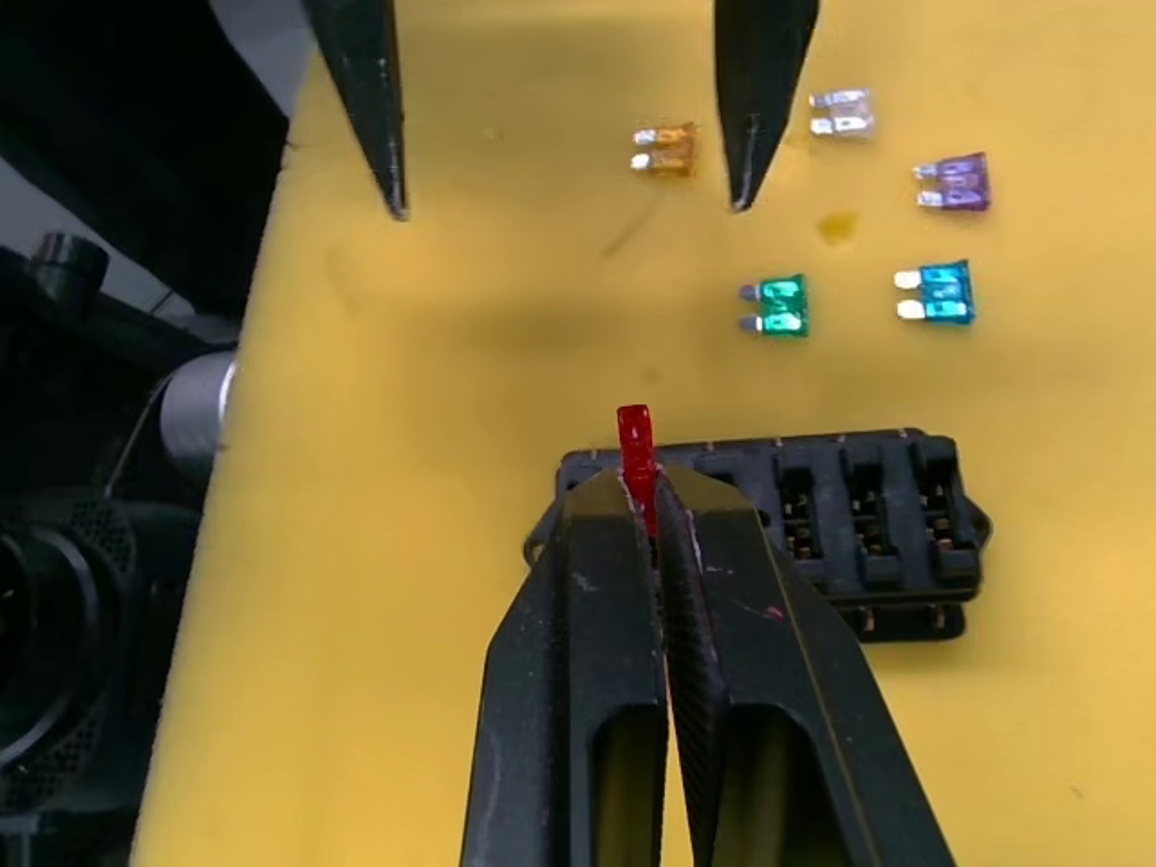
If a scanner bar swept this photo starting at its right side, which would it pass over later, the teal fuse at pixel (938, 291) or the red fuse at pixel (636, 447)? Return JSON. Answer: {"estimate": "the red fuse"}
After rotating the image 180 degrees, is the grey fuse at pixel (842, 112) on the left or right of the red fuse at pixel (636, 447)? Return JSON. Answer: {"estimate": "left"}
Say the green fuse at pixel (779, 302) is blown leftward. Does it drift toward the edge or the middle of the image? Return JSON. Answer: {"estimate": "the middle"}
Which horizontal direction in the image must a gripper holding the green fuse at pixel (779, 302) go to deliver it to the purple fuse at pixel (960, 177), right or left? Return JSON. Answer: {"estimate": "right"}
To tow the teal fuse at pixel (938, 291) closer to the centre of the photo, which side of it should the rope be tied to, right or left? Return JSON. Answer: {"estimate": "left"}
